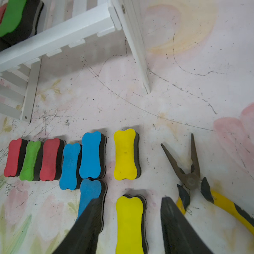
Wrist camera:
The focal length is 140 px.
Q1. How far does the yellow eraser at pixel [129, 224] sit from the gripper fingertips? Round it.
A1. The fingertips are 0.11 m from the yellow eraser at pixel [129, 224].

